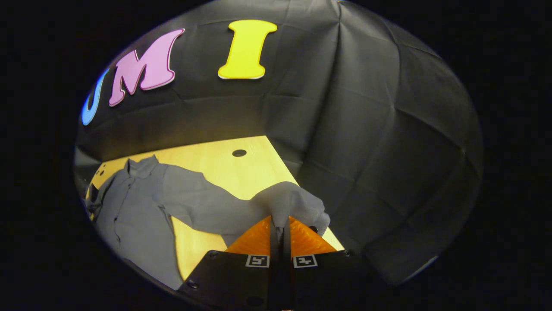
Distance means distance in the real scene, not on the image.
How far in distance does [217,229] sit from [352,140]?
50.2 centimetres

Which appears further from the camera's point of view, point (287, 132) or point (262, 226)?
point (287, 132)

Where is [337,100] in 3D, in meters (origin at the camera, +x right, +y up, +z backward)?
(0.226, 0.248, -0.441)

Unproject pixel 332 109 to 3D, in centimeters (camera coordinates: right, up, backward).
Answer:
(21.3, 21.7, -46.8)

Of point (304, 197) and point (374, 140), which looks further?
point (374, 140)

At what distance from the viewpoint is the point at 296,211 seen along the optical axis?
0.492 feet

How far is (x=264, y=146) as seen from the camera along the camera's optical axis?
1.640 feet

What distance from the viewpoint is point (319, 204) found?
156mm

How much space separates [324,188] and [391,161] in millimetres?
324

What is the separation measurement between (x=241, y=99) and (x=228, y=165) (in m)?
0.272

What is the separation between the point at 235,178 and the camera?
340mm

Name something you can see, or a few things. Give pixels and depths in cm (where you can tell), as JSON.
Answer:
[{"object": "counter", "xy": [224, 164], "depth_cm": 39.2}, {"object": "sleeve", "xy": [289, 200], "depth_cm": 15.4}, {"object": "grey shirt", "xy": [129, 203]}]

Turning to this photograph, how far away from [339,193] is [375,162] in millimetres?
221

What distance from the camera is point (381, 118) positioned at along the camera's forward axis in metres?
0.339

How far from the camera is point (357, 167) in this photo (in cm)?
45.4

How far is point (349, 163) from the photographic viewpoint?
0.476 meters

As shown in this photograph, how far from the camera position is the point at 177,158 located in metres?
0.409

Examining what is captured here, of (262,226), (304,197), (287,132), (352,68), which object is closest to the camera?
(262,226)
